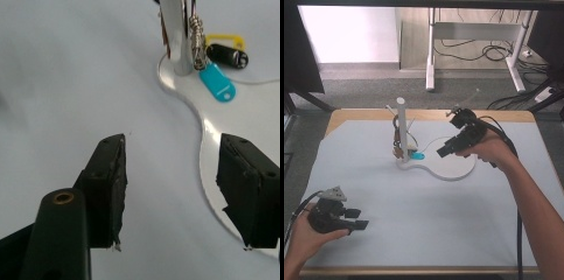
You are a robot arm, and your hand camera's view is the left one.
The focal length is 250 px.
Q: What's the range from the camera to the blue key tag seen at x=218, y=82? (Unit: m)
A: 0.261 metres
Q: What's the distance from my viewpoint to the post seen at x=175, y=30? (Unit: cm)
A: 20.8 centimetres
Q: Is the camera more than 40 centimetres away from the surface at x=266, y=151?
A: no
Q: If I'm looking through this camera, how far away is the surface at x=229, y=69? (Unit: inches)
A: 10.8 inches
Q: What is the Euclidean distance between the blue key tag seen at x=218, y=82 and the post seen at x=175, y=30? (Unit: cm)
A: 8.1 centimetres
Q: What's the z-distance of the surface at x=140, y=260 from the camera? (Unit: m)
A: 0.249 metres
